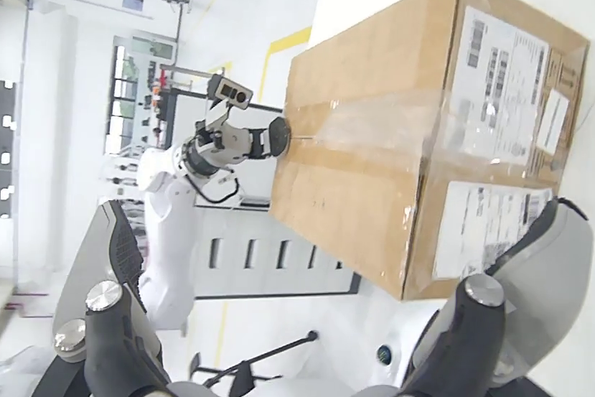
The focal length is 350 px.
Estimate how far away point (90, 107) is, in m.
5.247
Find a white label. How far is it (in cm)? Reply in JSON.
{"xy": [502, 64], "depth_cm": 26.0}
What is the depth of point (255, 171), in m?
1.198
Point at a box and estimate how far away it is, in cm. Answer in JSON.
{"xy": [432, 120], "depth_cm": 25.1}
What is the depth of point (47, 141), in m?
5.142
